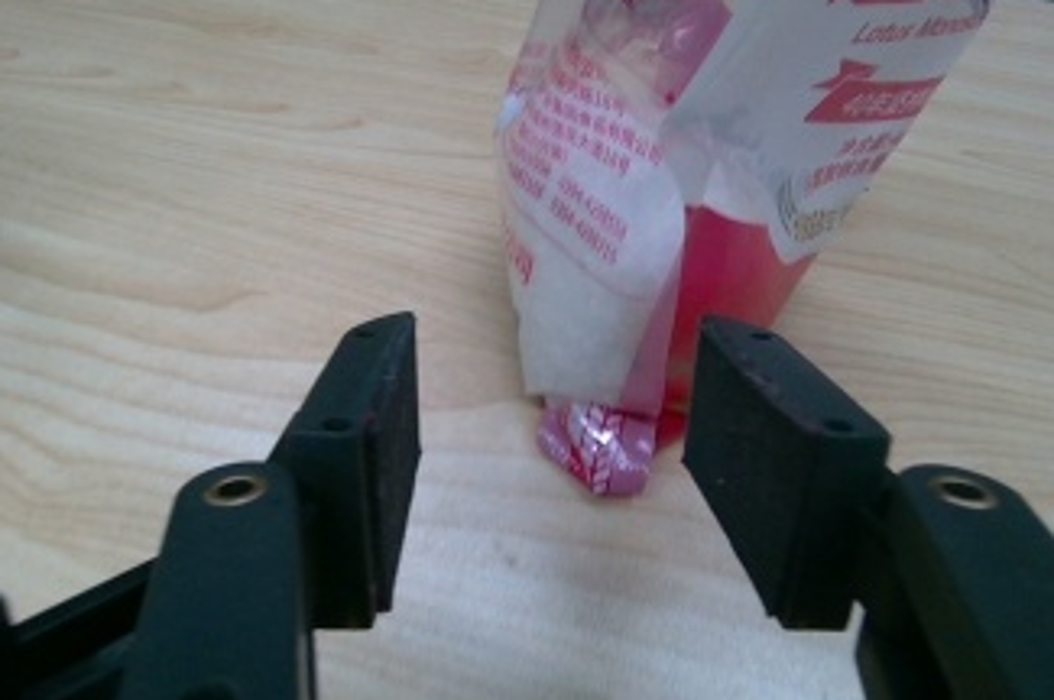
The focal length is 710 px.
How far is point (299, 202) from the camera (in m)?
0.23
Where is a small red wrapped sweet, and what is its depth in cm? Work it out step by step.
Position in the image: (598, 445)
Opposite edges: (540, 436), (650, 462)
Apparent size = sqrt((650 - 540)^2 + (462 - 436)^2) = 113 px
Actual size ≈ 2.6 cm
Distance = focal length * actual size / apparent size = 710 * 2.6 / 113 = 16.3 cm
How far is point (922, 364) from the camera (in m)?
0.19
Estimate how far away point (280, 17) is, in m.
0.33
